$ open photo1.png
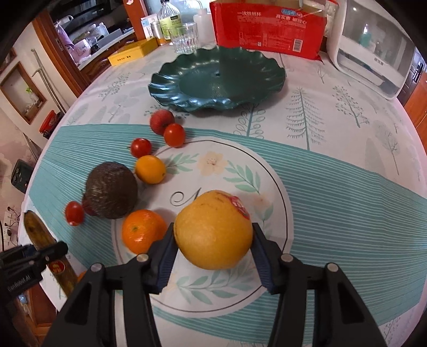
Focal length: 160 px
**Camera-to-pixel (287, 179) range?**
About 167 mm.

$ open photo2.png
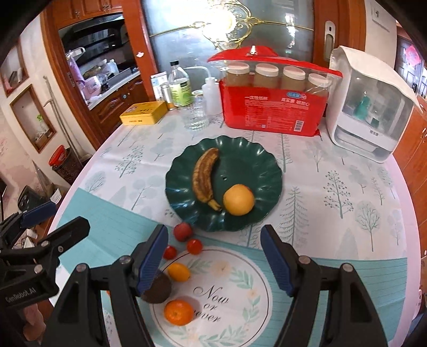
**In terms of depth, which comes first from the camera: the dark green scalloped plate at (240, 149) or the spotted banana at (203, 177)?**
The spotted banana.

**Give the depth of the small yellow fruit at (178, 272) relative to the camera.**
About 224 mm.

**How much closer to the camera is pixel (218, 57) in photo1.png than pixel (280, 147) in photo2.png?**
118 mm.

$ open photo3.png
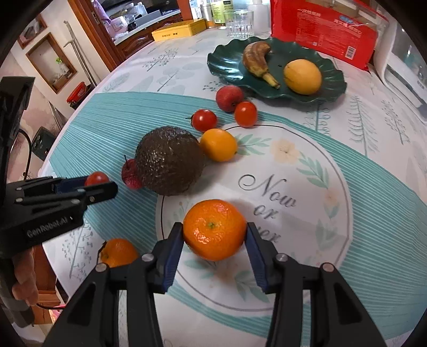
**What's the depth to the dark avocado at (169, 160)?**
About 116 mm.

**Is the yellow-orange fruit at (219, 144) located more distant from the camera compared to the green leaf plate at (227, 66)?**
No.

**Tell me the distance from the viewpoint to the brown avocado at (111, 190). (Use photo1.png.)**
About 130 mm.

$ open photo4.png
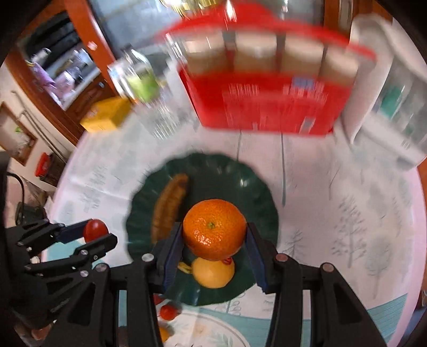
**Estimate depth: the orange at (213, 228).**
About 100 mm.

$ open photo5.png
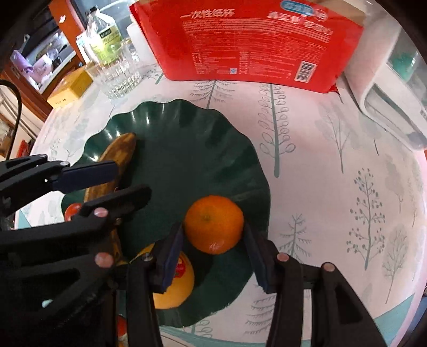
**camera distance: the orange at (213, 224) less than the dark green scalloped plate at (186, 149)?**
Yes.

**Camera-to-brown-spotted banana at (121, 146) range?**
About 150 mm.

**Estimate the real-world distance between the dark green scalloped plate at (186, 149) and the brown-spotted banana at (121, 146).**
About 71 mm.

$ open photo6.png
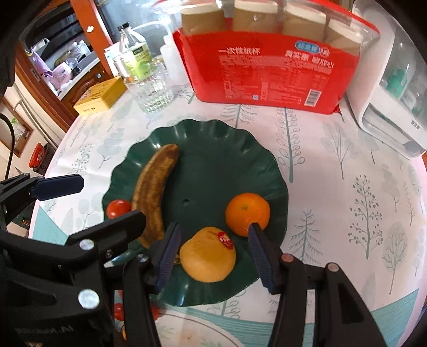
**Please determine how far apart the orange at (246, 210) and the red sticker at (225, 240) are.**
About 34 mm.

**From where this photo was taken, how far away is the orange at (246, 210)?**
About 152 mm.

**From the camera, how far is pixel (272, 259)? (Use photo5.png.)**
About 75 mm.

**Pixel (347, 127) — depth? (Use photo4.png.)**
About 251 mm.

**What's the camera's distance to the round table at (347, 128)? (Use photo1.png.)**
About 186 mm.

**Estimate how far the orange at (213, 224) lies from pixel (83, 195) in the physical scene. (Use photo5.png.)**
About 170 mm.

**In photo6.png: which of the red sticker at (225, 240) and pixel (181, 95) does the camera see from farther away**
Pixel (181, 95).

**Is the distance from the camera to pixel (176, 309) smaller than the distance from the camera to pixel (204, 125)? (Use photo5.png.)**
Yes.

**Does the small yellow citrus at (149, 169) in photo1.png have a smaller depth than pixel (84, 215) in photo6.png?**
Yes.

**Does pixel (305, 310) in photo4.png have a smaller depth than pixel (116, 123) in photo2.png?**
Yes.

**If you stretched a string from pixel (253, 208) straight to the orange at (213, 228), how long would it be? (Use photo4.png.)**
About 145 mm.

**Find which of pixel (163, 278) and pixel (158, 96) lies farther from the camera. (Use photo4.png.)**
Pixel (158, 96).

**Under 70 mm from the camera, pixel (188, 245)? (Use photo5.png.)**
No.

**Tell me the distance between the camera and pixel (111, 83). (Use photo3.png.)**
About 320 mm.

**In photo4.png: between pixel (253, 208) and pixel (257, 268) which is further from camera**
Pixel (253, 208).

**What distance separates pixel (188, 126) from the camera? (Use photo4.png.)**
About 344 mm.

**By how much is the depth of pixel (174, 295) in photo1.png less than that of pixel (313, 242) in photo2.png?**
115 mm.

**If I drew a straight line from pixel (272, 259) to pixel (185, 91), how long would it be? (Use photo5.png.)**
About 230 mm.

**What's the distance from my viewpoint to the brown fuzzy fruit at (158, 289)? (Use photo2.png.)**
About 189 mm.

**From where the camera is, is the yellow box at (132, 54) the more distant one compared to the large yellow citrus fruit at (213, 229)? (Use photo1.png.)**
Yes.

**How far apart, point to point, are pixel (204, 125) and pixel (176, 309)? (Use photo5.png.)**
About 181 mm.

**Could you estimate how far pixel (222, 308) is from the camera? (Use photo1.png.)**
About 122 mm.

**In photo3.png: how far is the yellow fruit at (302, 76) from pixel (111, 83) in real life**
About 456 mm.

